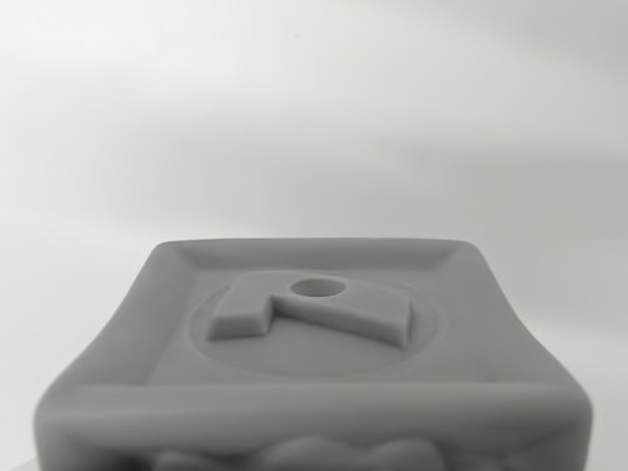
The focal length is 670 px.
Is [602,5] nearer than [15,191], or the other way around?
[602,5]

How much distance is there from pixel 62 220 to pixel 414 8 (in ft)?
0.42

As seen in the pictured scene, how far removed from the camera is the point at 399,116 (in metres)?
0.21

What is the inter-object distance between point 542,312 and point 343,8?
11.7 cm

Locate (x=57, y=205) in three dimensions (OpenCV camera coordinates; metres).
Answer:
(-0.083, -0.010, 0.219)

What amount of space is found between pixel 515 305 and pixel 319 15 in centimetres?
11.2

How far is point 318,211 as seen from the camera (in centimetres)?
21.6

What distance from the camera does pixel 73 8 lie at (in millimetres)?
202

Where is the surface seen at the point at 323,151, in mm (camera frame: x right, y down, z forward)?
(3, -27, 210)

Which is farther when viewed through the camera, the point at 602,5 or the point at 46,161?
the point at 46,161

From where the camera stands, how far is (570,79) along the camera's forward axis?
0.20 metres

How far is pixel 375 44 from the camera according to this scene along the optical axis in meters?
0.20

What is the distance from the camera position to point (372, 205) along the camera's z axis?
0.702 feet

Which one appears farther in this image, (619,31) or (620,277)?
(620,277)

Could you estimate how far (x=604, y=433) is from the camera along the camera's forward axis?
0.766ft

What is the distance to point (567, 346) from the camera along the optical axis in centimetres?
22.5

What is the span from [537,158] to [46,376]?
18.1 centimetres

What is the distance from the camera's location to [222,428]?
0.07 m

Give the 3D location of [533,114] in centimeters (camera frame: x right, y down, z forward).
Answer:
(6.7, -3.7, 20.4)

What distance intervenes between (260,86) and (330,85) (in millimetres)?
21

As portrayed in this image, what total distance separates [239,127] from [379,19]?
0.05 meters
